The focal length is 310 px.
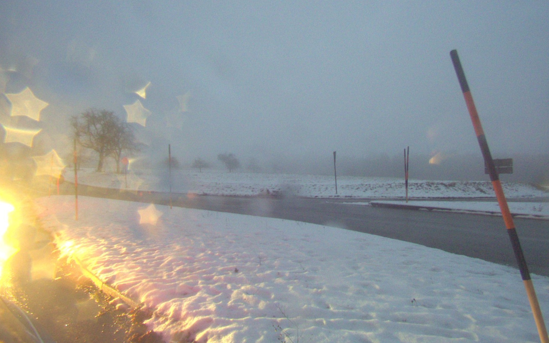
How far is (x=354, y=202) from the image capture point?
52.2ft

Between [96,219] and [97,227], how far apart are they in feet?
4.66

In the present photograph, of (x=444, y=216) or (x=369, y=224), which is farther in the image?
(x=444, y=216)

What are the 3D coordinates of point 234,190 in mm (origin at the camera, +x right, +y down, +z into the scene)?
(-3112, 1433, 24506)

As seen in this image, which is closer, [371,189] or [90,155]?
[371,189]

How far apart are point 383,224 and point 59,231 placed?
8136 mm

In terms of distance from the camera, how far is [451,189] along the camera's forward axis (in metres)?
26.0

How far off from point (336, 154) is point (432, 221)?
1211 centimetres

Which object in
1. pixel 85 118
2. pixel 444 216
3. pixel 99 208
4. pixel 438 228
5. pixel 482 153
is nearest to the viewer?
pixel 482 153

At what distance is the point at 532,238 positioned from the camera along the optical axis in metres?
6.79

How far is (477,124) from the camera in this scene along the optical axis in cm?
216

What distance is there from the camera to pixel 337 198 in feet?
63.9

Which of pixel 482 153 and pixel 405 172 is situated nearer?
pixel 482 153

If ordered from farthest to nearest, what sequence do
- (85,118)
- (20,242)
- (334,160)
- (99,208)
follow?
(85,118)
(334,160)
(99,208)
(20,242)

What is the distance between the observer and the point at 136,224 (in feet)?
25.5

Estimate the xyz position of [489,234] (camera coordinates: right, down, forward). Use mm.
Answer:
(4964, 1422, 7126)

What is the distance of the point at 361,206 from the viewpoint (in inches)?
521

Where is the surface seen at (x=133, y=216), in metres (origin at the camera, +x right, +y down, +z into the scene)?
(-4.13, 1.28, 9.26)

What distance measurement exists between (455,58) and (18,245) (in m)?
8.49

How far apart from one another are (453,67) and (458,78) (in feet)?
0.38

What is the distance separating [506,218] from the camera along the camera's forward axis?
33.2 feet

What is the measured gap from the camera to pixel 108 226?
761 centimetres

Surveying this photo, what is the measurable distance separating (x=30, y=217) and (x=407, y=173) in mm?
14285
